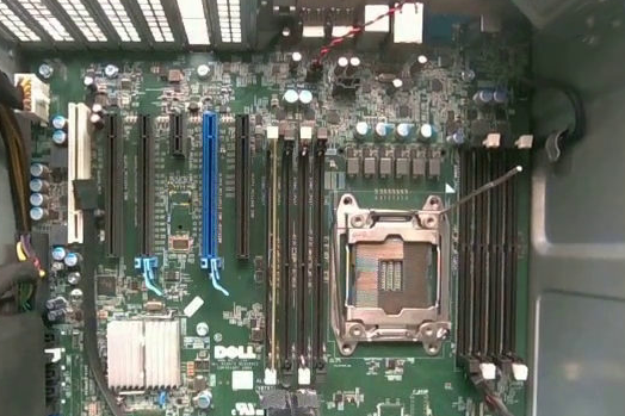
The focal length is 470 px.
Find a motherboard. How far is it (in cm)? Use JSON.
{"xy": [285, 247], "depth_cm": 30.0}
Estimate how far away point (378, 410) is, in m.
0.305
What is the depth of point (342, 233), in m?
0.301
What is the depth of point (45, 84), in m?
0.298
